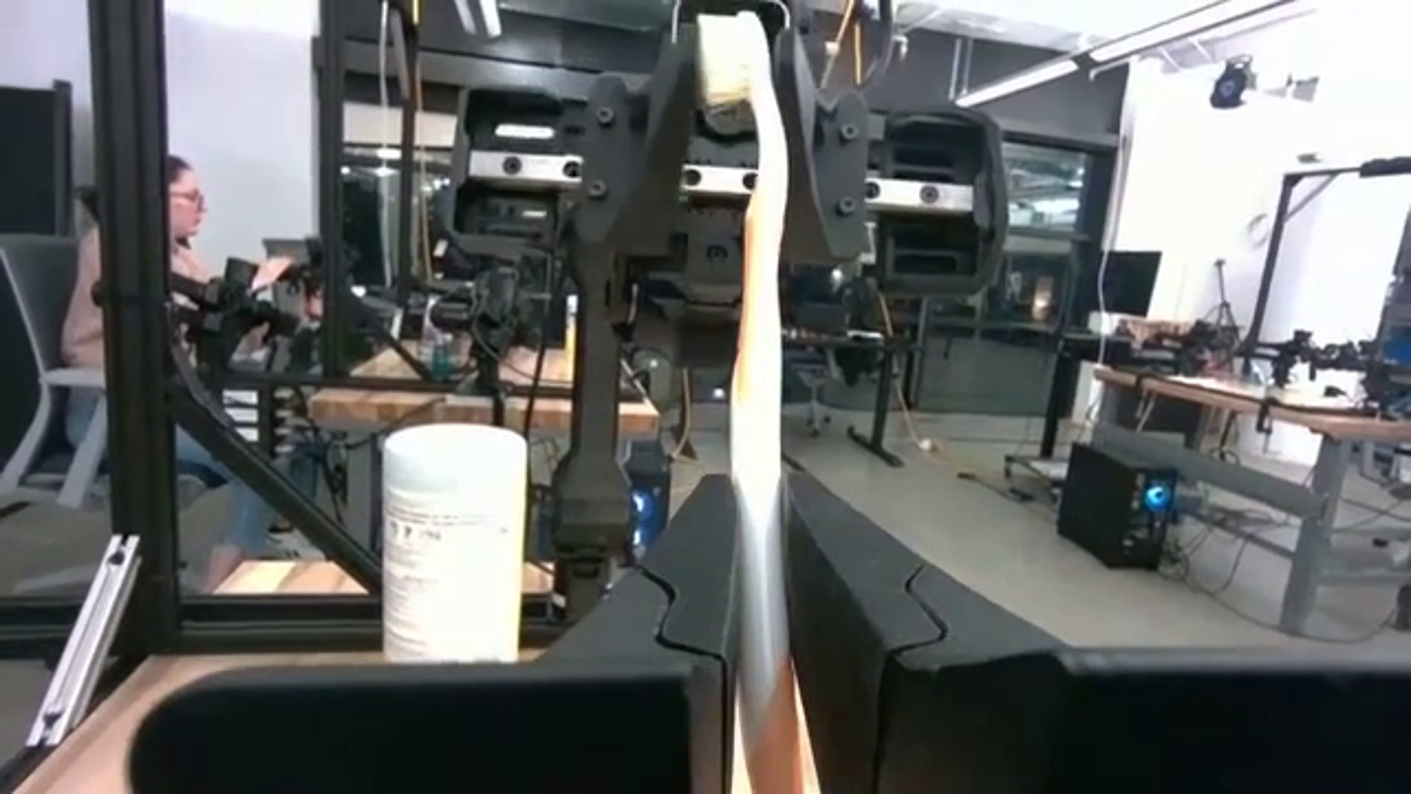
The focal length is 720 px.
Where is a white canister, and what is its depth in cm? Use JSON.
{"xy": [453, 464], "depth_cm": 51.8}
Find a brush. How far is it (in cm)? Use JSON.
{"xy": [737, 78], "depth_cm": 16.1}
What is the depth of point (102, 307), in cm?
54.4
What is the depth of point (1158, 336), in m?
3.698
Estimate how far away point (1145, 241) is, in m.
4.926
